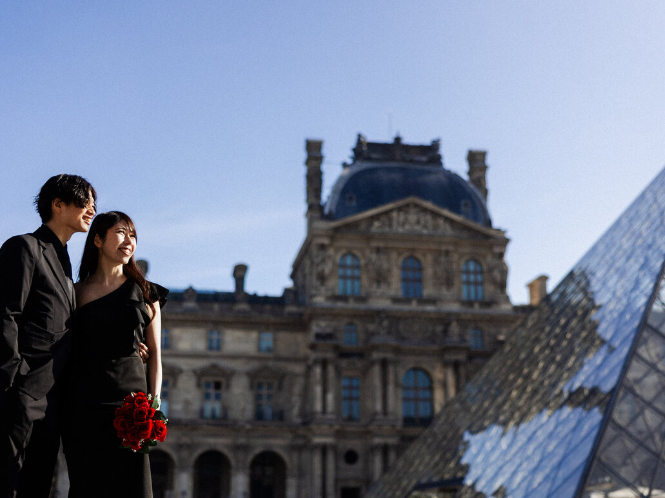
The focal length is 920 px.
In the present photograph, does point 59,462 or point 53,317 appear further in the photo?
point 59,462

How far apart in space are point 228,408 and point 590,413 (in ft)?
95.5

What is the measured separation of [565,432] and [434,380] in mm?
26861

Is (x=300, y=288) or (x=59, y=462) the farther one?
(x=300, y=288)

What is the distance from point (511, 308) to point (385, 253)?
21.4 feet

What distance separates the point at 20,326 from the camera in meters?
3.95

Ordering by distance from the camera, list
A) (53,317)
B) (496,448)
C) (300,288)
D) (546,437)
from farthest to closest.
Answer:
(300,288)
(496,448)
(546,437)
(53,317)

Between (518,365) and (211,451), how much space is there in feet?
75.6

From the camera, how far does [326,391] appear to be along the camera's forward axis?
40.9 meters

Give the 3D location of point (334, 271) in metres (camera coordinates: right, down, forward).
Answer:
(0.09, 1.04, 42.56)

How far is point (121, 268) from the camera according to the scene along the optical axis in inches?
177

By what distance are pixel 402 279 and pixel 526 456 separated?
27209 millimetres

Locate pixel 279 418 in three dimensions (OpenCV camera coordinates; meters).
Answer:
(-2.39, 7.68, 41.86)

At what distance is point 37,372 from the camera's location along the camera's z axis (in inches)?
153

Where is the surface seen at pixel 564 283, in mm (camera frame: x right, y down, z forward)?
(6264, 939, 24847)

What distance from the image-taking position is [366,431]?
40489 millimetres

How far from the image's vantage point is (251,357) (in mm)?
42448

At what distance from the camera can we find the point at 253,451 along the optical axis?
4059 centimetres

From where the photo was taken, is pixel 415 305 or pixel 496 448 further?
pixel 415 305

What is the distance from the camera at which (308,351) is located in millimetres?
41880

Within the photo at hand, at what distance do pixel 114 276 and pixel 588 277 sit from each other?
19.2m

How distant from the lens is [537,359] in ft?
67.5

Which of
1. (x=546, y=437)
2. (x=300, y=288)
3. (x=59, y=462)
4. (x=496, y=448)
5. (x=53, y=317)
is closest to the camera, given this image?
(x=53, y=317)
